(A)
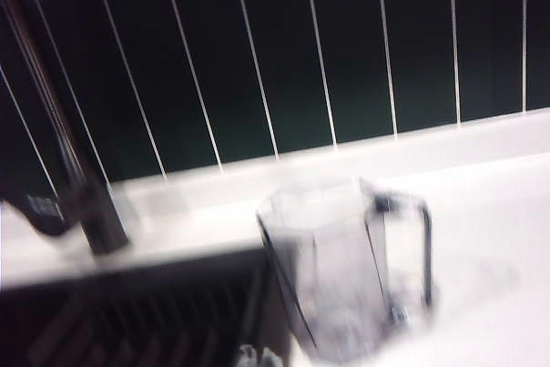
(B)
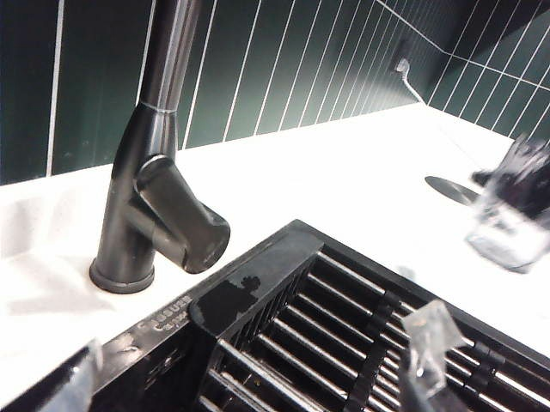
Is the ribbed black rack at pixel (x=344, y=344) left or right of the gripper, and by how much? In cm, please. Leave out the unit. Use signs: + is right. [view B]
+7.4
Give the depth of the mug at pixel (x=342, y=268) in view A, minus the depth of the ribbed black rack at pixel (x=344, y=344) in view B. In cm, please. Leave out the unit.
-16.1
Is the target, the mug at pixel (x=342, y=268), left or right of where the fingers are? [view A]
right
